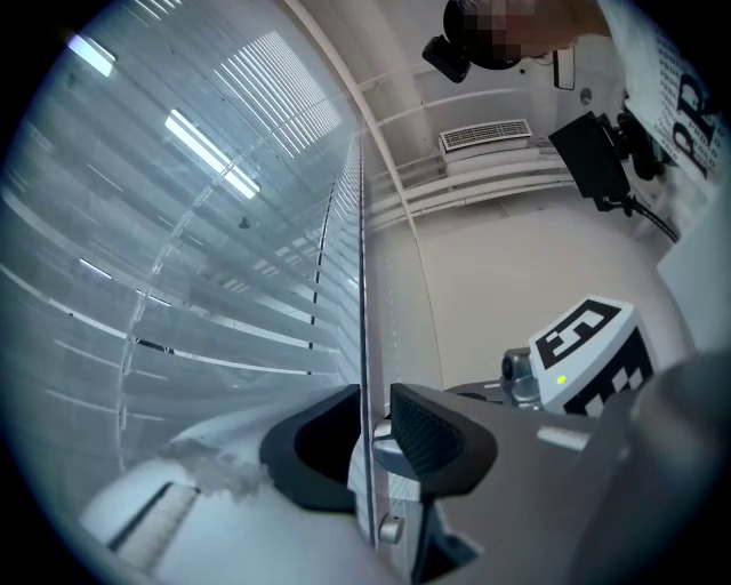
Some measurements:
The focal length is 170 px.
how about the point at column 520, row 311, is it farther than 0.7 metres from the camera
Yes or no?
yes

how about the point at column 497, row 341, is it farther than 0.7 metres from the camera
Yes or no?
yes

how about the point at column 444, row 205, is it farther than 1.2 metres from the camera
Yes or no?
yes

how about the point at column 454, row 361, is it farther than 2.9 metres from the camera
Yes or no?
no

